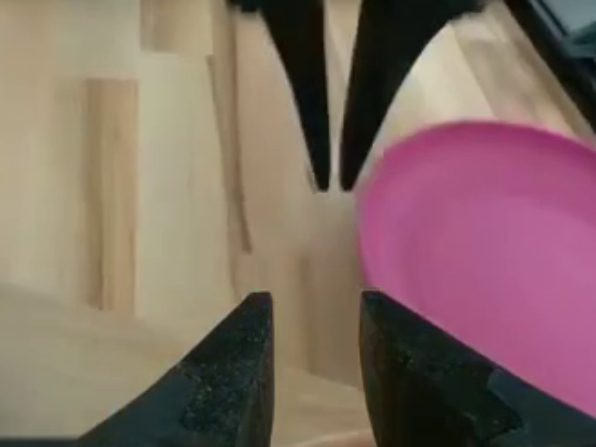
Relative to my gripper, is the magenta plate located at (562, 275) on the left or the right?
right

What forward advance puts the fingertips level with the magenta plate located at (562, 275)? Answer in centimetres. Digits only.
17.3

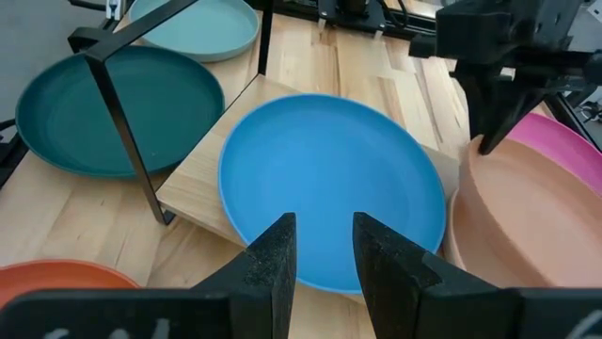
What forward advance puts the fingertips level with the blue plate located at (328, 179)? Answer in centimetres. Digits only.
17.0

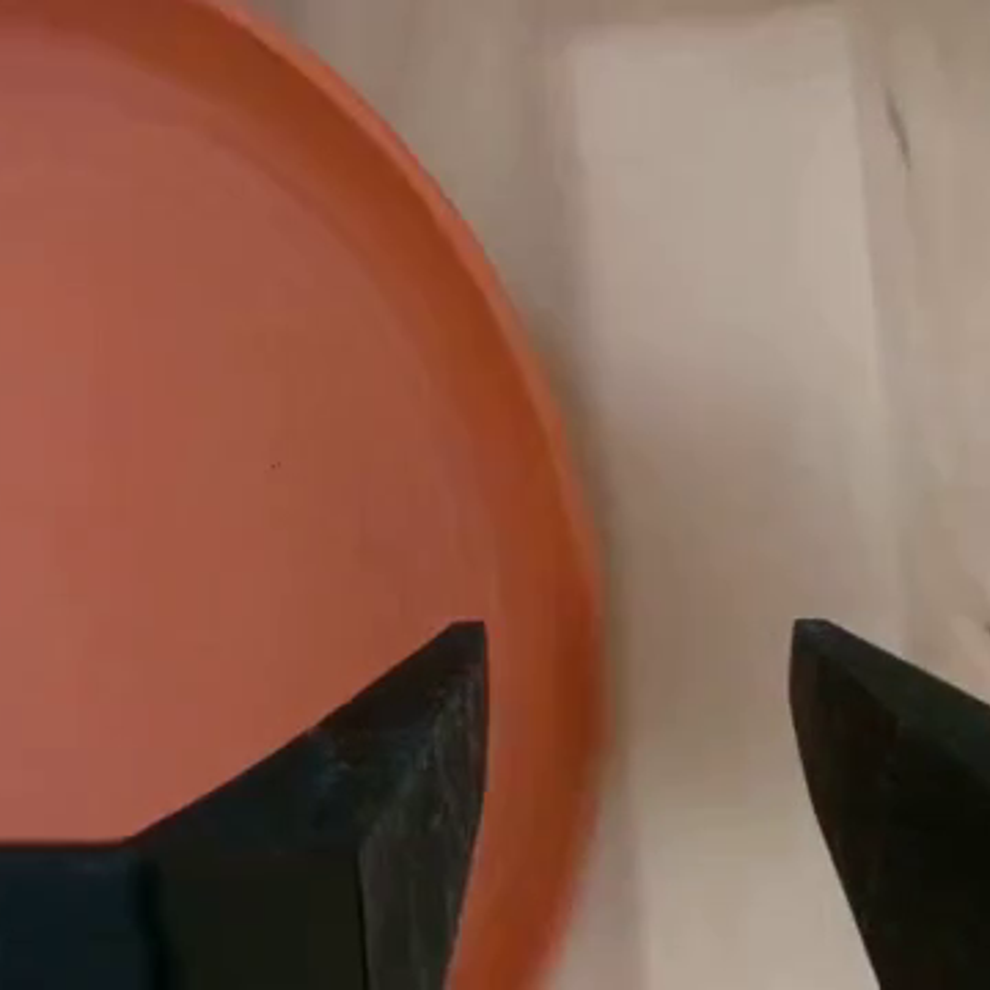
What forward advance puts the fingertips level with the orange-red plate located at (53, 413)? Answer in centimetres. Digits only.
3.1

